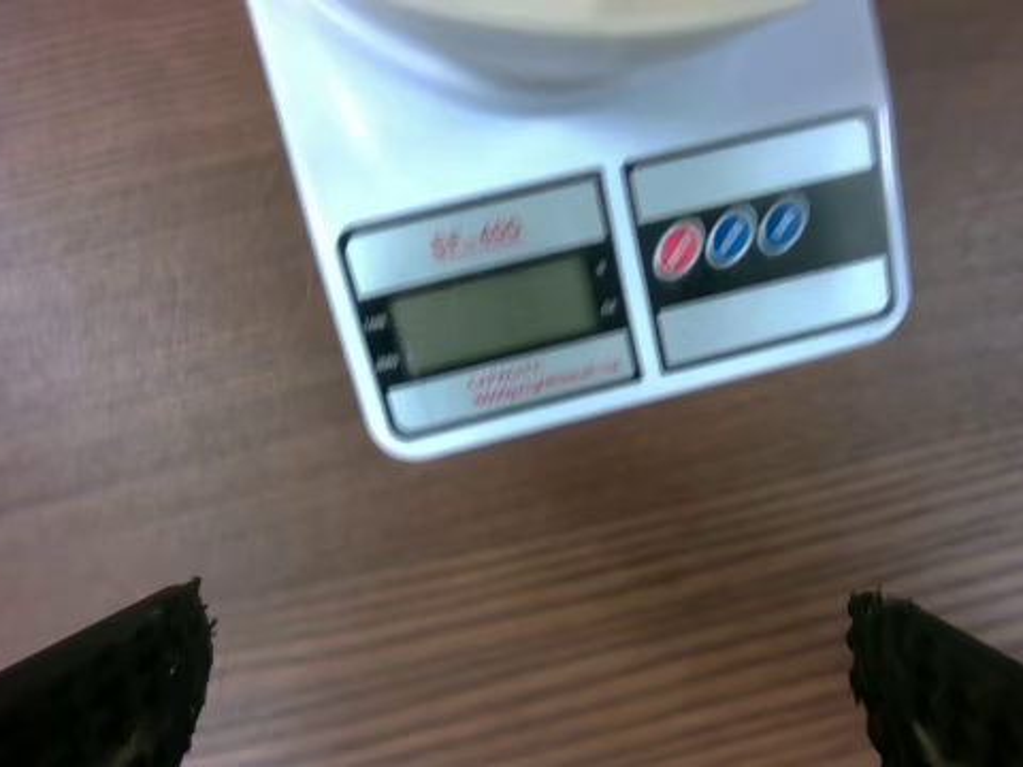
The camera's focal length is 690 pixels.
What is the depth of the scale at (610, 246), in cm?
17.5
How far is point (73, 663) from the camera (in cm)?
6.9
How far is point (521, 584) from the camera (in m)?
0.20
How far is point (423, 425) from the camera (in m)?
0.18
